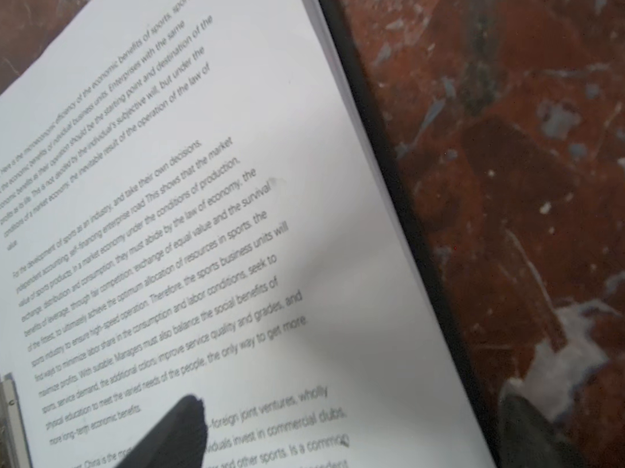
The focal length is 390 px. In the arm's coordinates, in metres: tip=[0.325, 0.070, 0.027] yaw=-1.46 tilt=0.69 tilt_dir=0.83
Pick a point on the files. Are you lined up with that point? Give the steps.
Files: at (197, 145)
Spot straight below the gripper: (367, 388)
Error right in the image ≈ -0.063 m
Error up in the image ≈ 0.067 m
Image right, in the arm's axes = (cos(yaw), sin(yaw)) = (cos(-1.46), sin(-1.46)) = (0.111, -0.994)
Image up, in the arm's axes = (-sin(yaw), cos(yaw)) = (0.994, 0.111)
Move = error right × image right + error up × image up = -0.063 × (0.111, -0.994) + 0.067 × (0.994, 0.111) = (0.060, 0.070) m
Target = tip + move = (0.325, 0.070) + (0.060, 0.070) = (0.385, 0.140) m
Length of the move = √(0.060² + 0.070²) = 0.092 m
Lined up (within 0.02 m)? 0.092 ≥ 0.02, so no
